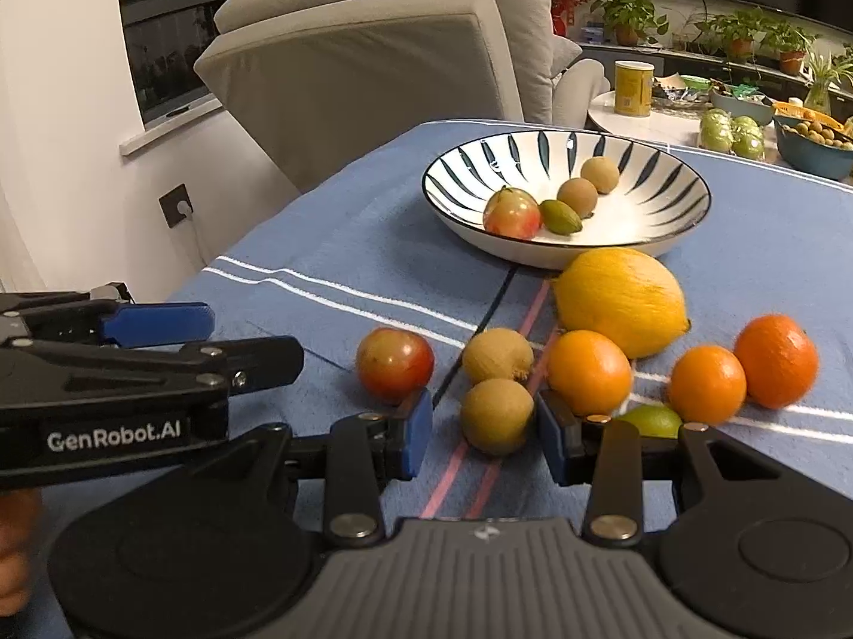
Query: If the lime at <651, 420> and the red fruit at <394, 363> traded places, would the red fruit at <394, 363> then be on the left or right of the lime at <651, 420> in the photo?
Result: right
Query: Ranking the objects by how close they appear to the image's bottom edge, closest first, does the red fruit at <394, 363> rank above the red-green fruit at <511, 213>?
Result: yes
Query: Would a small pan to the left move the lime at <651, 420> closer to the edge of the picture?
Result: yes
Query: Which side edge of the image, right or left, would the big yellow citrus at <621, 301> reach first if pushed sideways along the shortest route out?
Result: right
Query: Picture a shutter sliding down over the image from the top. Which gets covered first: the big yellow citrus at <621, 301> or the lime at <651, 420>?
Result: the big yellow citrus
